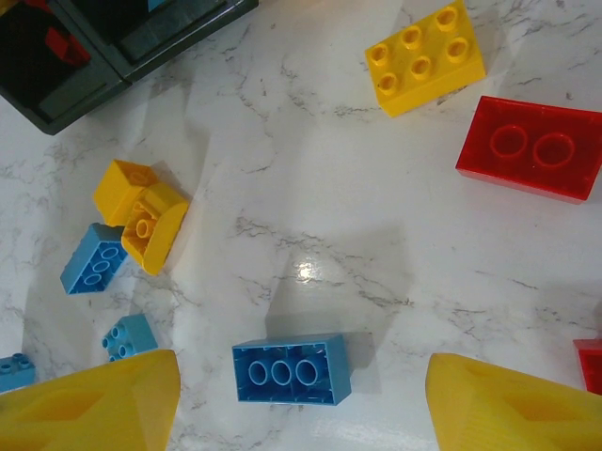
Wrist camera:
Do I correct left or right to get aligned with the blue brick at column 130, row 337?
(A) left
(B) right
(A)
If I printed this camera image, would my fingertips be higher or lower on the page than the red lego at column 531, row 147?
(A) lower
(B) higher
(A)
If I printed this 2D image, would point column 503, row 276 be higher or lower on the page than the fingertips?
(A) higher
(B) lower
(A)
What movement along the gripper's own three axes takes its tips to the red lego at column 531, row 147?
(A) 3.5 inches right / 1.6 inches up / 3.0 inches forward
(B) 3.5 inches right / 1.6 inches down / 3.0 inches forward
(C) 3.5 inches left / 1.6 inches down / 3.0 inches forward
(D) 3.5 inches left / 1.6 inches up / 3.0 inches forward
(A)
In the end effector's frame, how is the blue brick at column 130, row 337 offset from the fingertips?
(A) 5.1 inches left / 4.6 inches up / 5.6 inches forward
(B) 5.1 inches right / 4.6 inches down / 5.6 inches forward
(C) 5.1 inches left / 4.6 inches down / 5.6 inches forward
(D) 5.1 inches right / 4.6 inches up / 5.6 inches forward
(C)
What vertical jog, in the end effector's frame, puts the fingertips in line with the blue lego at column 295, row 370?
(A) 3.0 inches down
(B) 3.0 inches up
(A)
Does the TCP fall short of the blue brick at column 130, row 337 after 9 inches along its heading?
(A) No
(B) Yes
(A)
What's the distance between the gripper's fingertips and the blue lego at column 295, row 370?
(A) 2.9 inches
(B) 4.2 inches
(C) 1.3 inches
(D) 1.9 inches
(B)
